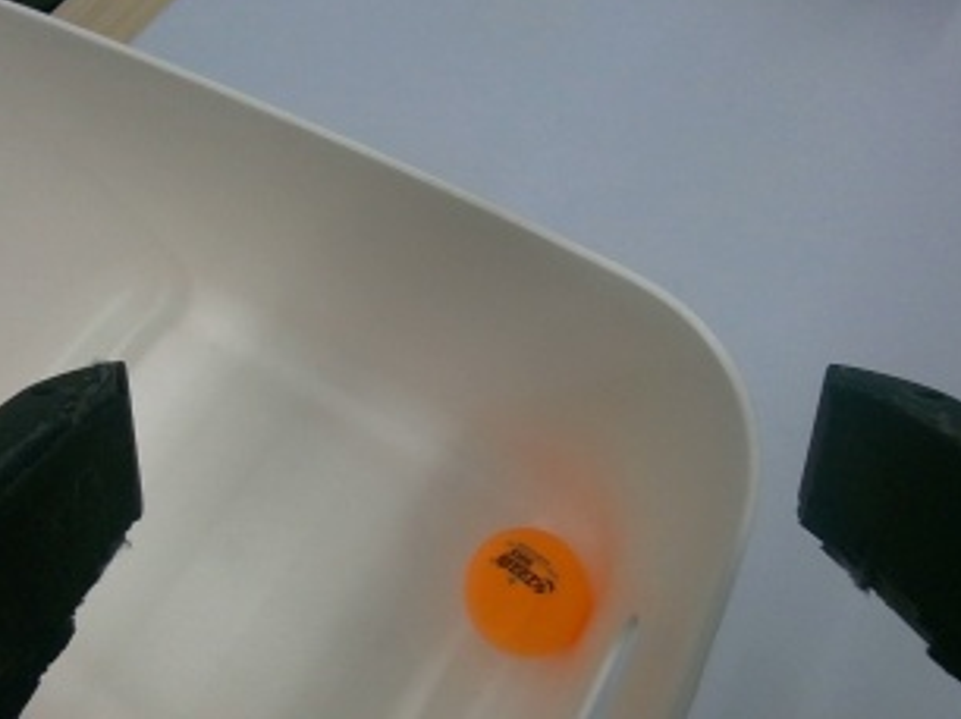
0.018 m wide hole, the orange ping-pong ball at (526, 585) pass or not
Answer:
No
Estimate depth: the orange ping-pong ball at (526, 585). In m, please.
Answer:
0.233 m
